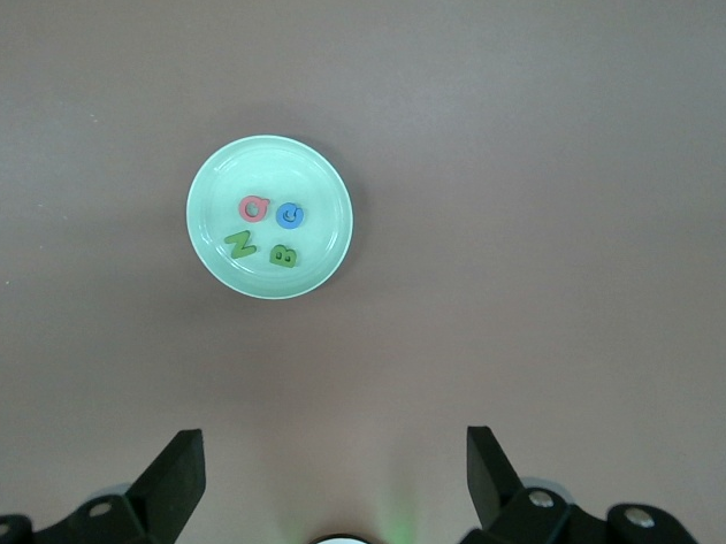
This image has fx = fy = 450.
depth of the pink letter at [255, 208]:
55.1 cm
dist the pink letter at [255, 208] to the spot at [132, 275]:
18.7 cm
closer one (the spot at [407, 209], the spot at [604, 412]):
the spot at [407, 209]
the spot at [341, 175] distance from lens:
54.5 cm
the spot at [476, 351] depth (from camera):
61.3 cm
